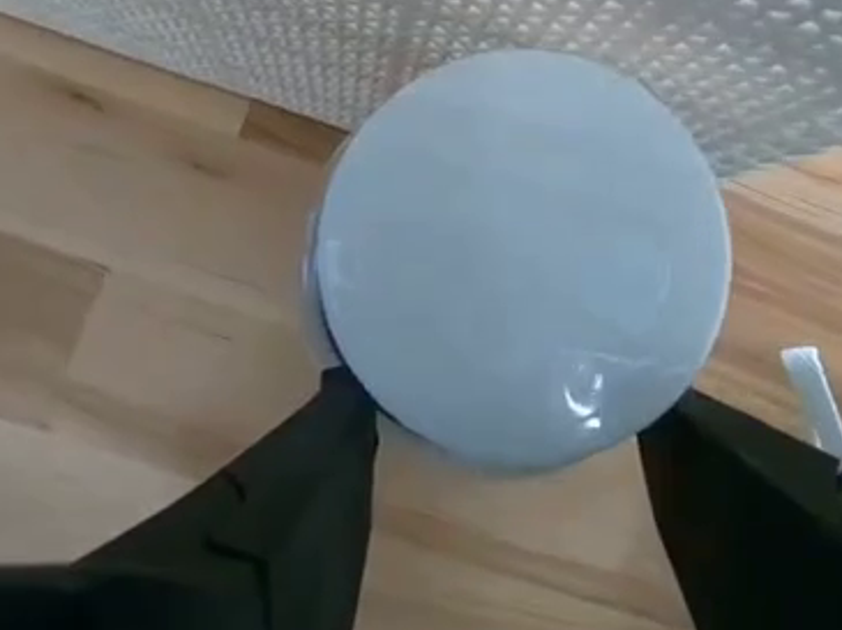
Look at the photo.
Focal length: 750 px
| the white-capped bottle at 522,255 up/down from approach axis (gripper frame) | 1 in up. |
